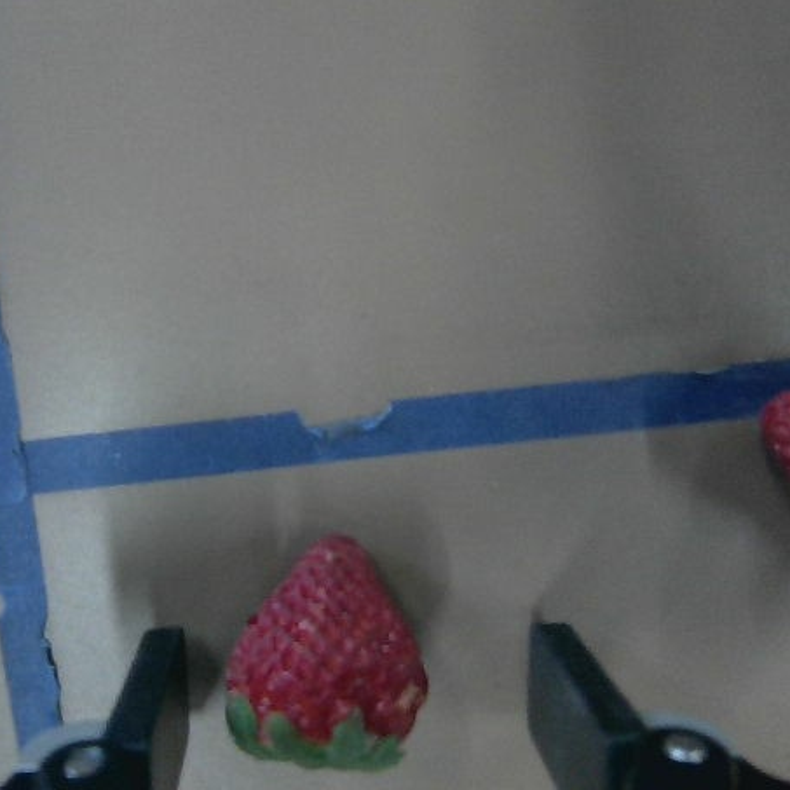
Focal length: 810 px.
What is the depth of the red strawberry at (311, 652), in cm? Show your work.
True span ~ 3.0 cm
Edge pixels: (234, 652), (417, 652)
Span in the image = 417 - 234 = 183 px
Depth = focal length * true span / span in the image = 810 * 3.0 / 183 = 13.3 cm
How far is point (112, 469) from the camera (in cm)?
14.5
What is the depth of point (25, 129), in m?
0.14
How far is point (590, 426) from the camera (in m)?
0.14
